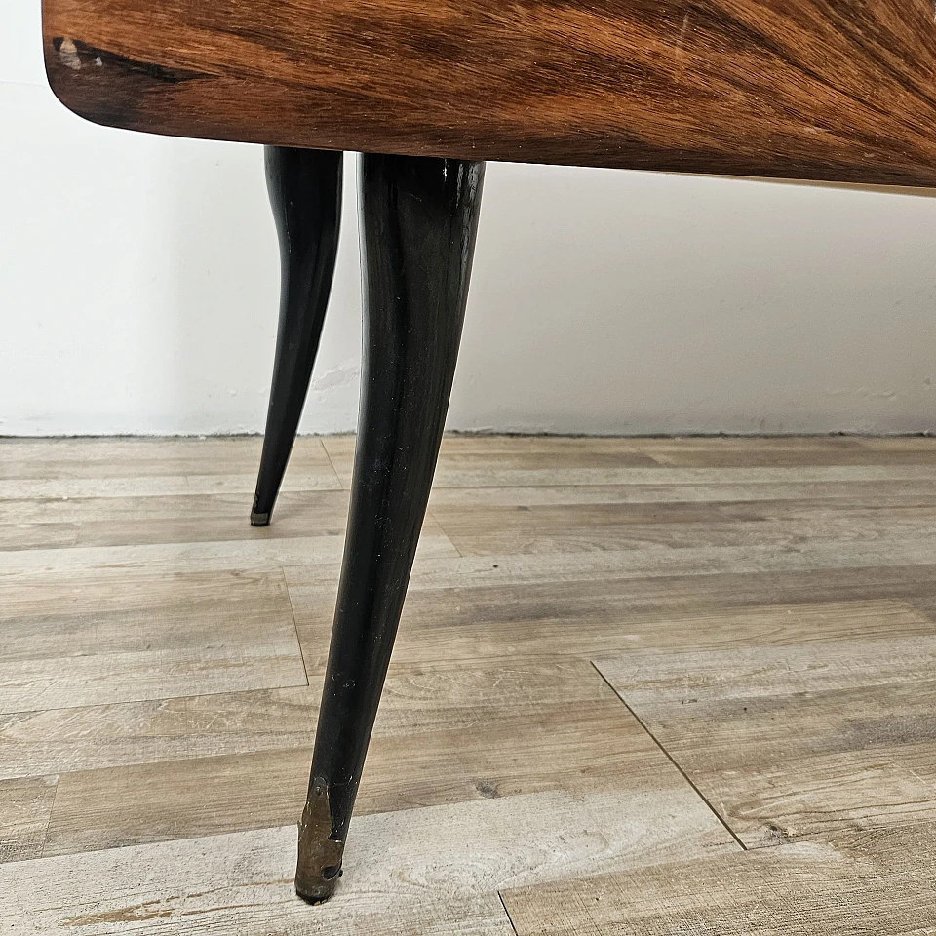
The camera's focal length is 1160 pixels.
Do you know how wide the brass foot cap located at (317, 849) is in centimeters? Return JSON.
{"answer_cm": 2.6}
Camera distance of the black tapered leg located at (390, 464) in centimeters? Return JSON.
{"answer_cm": 60.6}
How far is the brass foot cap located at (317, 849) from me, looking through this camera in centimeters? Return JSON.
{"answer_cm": 66.7}
